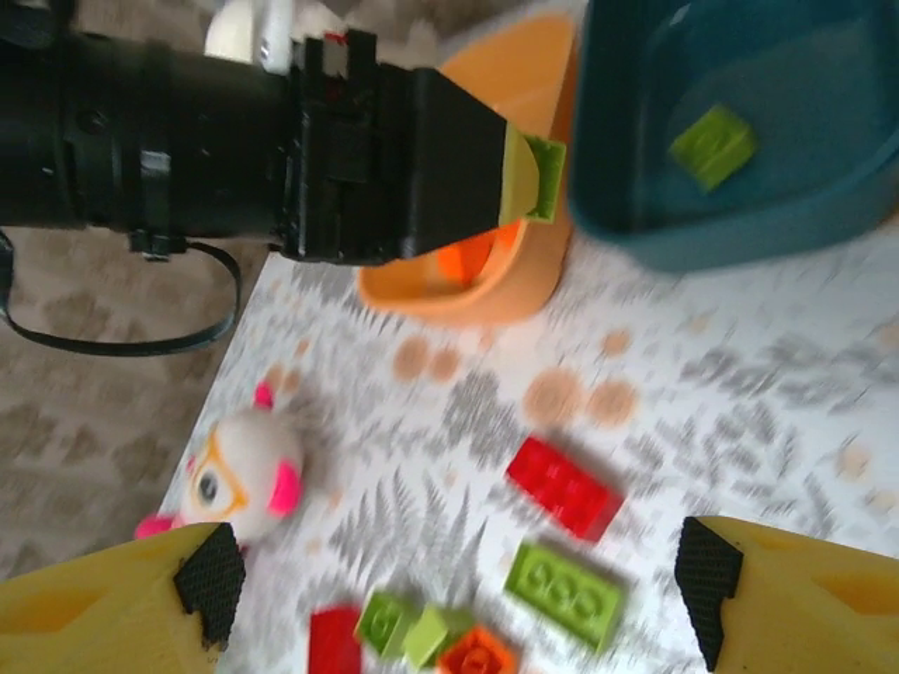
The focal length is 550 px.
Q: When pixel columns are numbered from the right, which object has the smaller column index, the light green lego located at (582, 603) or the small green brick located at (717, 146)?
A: the small green brick
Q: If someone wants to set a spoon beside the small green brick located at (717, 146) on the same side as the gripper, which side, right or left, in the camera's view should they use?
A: left
